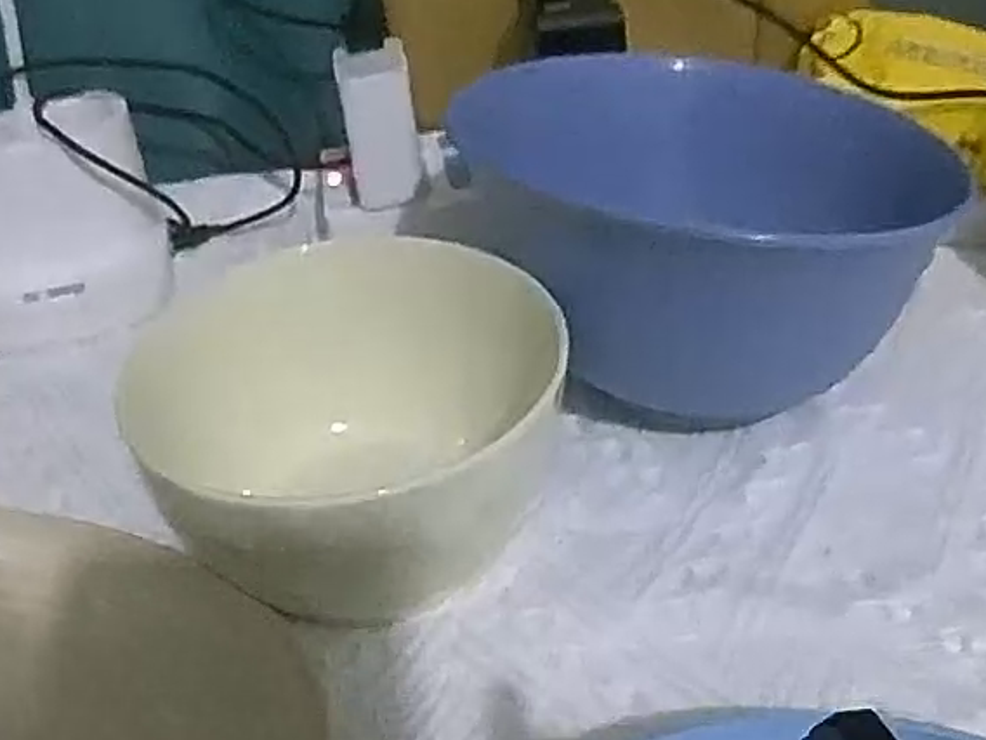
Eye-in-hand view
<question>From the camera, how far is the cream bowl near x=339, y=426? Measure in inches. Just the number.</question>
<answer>13.3</answer>
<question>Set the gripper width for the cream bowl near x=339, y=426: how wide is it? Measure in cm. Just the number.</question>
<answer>11.5</answer>
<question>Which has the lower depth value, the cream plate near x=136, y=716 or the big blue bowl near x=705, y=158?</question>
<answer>cream plate</answer>
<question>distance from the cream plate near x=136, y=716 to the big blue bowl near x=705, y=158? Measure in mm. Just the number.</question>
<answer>268</answer>
